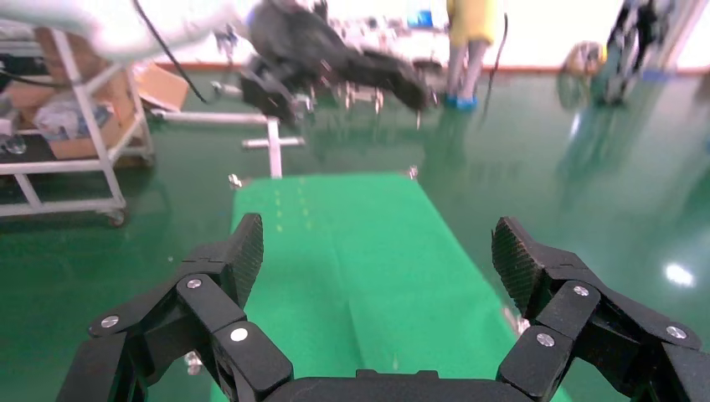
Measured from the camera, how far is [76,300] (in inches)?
50.28

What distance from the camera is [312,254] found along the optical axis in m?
0.826

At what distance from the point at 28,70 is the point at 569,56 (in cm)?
442.6

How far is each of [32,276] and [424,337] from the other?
1529mm

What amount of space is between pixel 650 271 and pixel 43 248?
255.6 centimetres

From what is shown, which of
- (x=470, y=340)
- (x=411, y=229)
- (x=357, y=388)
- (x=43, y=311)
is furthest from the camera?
(x=43, y=311)

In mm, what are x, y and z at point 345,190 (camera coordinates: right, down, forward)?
(-34, -41, 1028)

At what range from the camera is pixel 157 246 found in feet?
4.924

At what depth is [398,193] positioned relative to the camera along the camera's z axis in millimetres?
1005

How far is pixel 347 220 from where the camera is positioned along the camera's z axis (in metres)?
0.918

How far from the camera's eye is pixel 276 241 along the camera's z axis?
0.864 metres

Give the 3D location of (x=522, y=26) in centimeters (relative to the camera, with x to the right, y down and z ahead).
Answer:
(168.5, -183.0, 370.8)

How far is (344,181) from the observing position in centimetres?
106.6

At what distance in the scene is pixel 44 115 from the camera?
1.411 meters

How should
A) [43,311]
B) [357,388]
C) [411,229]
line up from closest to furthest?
[357,388]
[411,229]
[43,311]

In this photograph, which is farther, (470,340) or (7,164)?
(7,164)

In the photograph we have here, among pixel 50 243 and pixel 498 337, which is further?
pixel 50 243

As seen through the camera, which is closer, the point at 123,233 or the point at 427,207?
the point at 427,207

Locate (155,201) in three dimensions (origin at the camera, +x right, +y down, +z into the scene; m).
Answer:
(-0.981, -0.018, 1.763)

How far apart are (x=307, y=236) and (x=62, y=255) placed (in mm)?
1227

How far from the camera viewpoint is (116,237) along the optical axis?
1550mm

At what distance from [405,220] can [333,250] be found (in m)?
0.201

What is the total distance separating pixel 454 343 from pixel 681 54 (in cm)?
456.4
